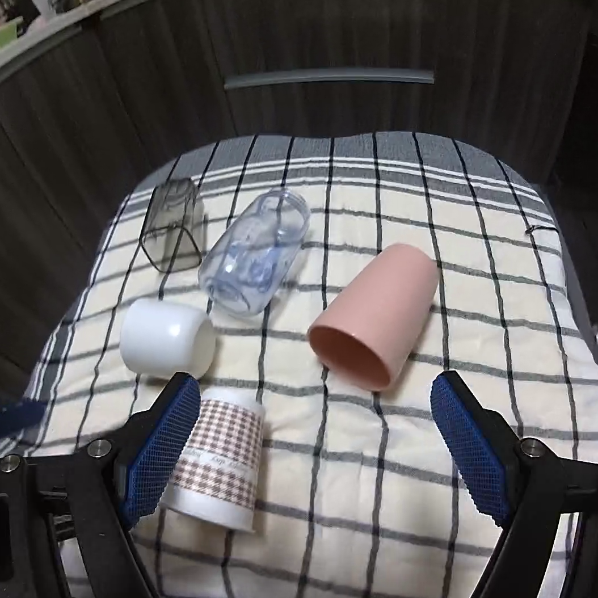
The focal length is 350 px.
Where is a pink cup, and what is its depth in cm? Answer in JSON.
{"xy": [375, 316], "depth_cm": 23.4}
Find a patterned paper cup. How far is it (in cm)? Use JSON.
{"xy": [222, 453], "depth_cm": 20.0}
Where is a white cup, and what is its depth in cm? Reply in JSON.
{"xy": [168, 339], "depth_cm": 25.2}
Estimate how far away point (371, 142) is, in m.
0.481
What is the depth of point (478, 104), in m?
0.809
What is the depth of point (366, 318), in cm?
23.3
